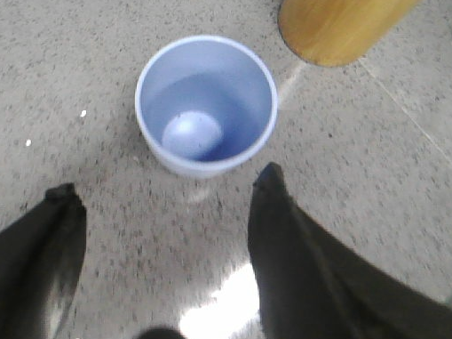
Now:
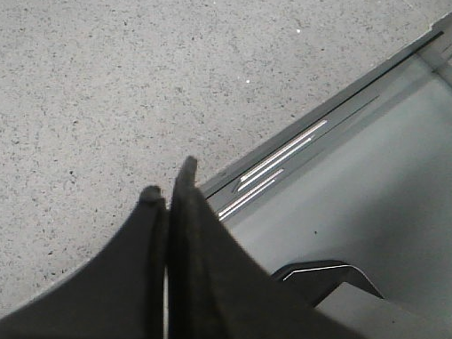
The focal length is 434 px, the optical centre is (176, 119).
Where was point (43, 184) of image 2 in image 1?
out of view
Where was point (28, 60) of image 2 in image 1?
hidden
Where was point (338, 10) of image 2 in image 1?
[402, 220]
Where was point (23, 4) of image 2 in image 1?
hidden
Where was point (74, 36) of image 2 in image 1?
hidden
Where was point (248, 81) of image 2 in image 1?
hidden
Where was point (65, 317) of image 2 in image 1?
on the gripper
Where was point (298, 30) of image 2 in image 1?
hidden
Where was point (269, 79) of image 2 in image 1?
hidden
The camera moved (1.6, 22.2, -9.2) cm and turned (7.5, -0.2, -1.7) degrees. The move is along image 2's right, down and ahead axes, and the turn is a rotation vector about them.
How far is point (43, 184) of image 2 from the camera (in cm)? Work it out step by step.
Same point in image 1: out of view, so can't triangulate
Depth ≈ 33.0 cm
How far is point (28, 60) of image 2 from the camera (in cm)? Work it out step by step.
Same point in image 1: hidden, so can't triangulate
Depth ≈ 37.3 cm
